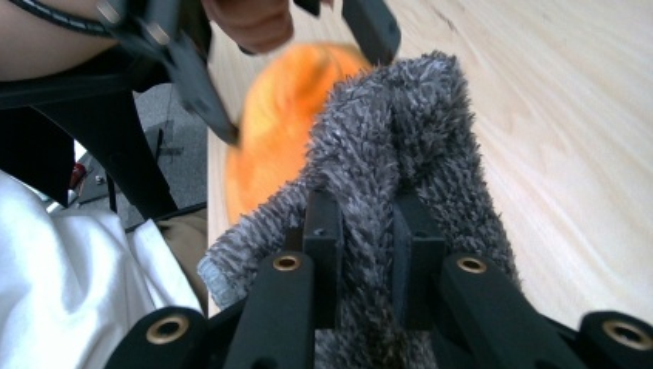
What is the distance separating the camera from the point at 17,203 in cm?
29.7

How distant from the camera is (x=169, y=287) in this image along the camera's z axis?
0.306 meters

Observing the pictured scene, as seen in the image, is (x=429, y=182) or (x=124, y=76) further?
(x=124, y=76)

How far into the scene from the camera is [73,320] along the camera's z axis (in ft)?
0.779

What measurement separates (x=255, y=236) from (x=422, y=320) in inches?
1.74

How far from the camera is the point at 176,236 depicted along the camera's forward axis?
350mm

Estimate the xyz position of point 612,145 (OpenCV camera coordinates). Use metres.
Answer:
(0.193, -0.026, 0.225)

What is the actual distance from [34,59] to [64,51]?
0.033 meters

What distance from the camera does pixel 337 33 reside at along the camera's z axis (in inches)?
14.95

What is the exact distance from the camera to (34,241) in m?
0.276

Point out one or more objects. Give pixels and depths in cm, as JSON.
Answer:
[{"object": "grey cloth", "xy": [400, 147], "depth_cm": 8.7}]

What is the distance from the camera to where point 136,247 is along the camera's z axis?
33.9cm

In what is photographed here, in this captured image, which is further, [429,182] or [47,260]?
[47,260]

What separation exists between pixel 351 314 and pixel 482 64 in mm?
293

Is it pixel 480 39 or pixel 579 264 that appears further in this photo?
pixel 480 39

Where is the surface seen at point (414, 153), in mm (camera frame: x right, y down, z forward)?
(23, -8, 87)

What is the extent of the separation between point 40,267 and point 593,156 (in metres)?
0.415

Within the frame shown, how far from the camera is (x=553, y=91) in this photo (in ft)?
0.869
